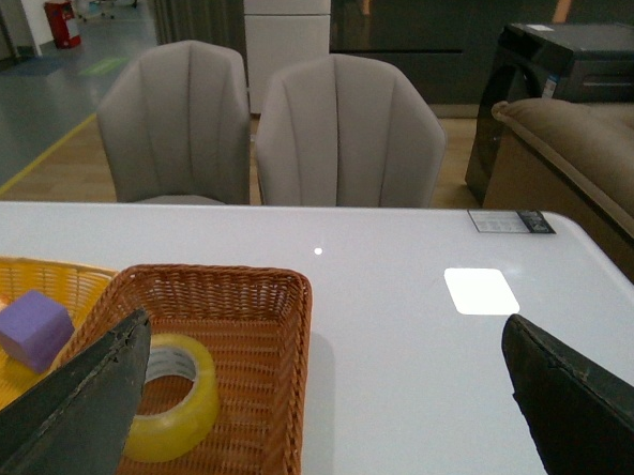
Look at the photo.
The end effector points straight at the tape located at (161, 438) after shifting 11.9 cm to the left and 26.5 cm down.
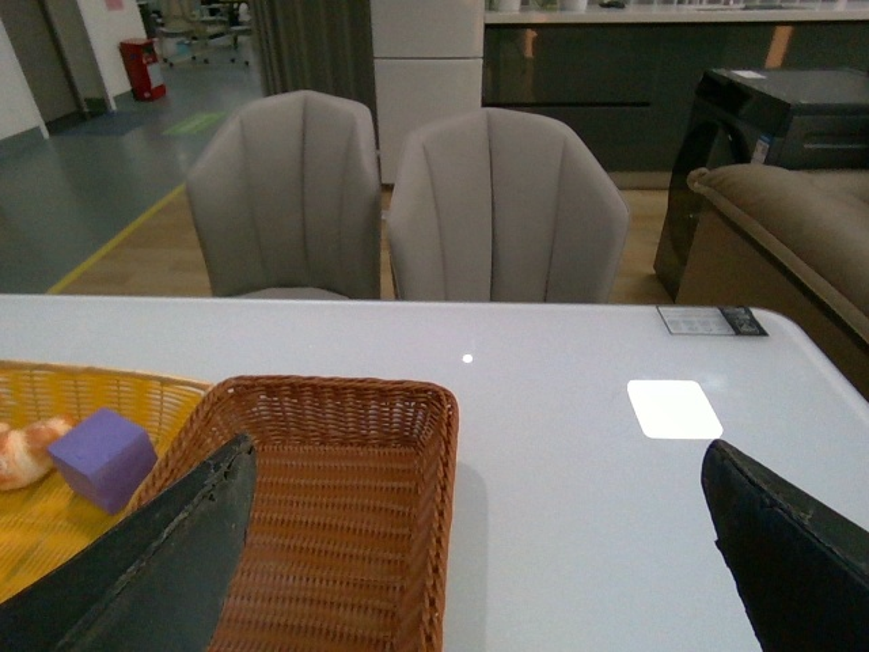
The end effector points straight at the basket located at (342, 571) after shifting 8.2 cm to the left and 31.0 cm down.
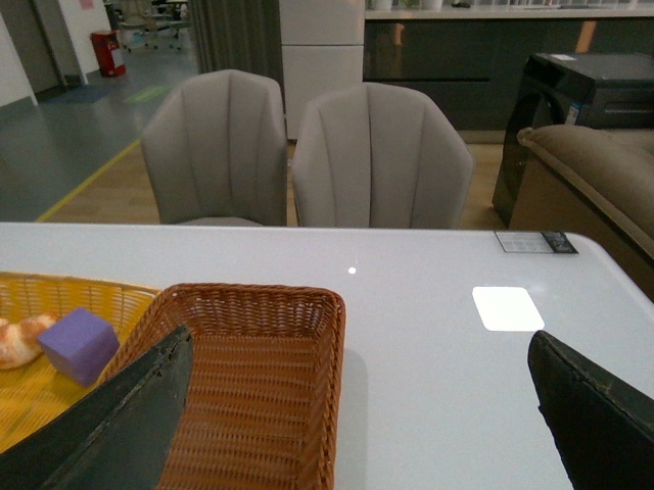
The end effector points straight at the basket located at (258, 428) after shifting 8.2 cm to the left and 31.0 cm down.
